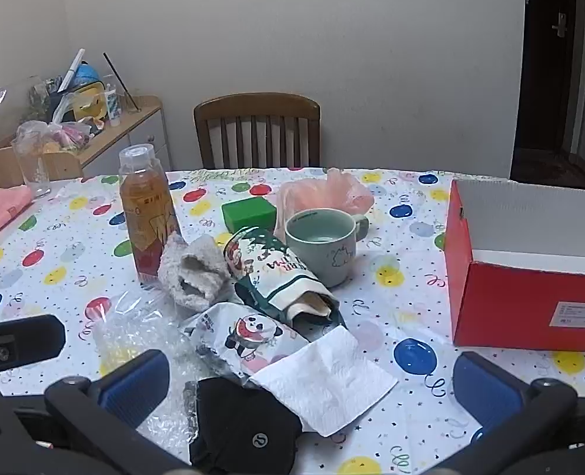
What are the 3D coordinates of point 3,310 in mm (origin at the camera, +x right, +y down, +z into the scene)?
(-432, 104, 544)

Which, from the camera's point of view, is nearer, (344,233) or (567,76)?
(344,233)

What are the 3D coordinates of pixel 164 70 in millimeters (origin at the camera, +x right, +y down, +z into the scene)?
(-456, -594, 1433)

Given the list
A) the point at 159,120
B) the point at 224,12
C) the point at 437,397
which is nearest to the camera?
the point at 437,397

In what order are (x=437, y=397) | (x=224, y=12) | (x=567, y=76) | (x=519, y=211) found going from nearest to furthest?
(x=437, y=397), (x=519, y=211), (x=224, y=12), (x=567, y=76)

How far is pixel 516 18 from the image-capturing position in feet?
4.026

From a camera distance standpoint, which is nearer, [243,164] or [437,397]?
[437,397]

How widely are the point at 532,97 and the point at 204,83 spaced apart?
2495mm

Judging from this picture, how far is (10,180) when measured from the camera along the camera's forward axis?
3.212ft

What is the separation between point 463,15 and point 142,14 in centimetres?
109.4

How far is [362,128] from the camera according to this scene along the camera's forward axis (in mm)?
1496

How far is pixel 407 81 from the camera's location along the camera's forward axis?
1.395 meters

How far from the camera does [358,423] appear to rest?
0.367m

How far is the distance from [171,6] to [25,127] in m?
0.715

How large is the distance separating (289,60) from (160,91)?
1.558 feet

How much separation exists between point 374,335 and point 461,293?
0.109 meters

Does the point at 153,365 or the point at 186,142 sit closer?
the point at 153,365

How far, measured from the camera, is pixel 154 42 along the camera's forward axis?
4.540ft

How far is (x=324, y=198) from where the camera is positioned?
61.4cm

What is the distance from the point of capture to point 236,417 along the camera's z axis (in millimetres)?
359

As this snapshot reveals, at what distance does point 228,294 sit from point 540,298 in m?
0.343

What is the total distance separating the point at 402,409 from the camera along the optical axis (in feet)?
1.234

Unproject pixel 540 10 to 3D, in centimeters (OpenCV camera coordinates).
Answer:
(173.0, -163.9, 244.8)
